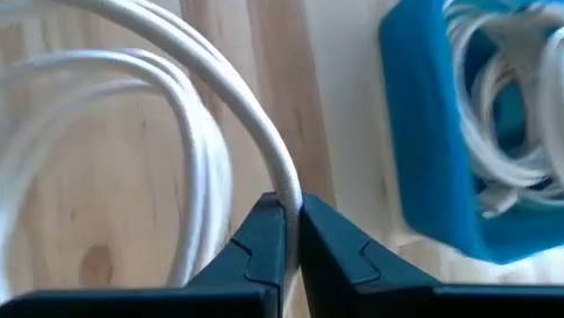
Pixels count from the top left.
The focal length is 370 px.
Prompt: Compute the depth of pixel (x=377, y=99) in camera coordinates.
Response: It's 278mm away.

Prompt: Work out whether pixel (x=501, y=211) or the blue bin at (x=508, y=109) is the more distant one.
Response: The more distant is the blue bin at (x=508, y=109).

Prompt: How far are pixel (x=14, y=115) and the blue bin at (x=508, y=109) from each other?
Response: About 359mm.

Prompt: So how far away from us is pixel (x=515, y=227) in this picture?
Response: That's 269mm.

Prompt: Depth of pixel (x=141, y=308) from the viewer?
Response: About 34mm.

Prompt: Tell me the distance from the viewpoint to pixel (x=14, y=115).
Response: That's 188mm.

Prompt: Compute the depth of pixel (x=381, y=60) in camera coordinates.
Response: Estimated at 282mm.

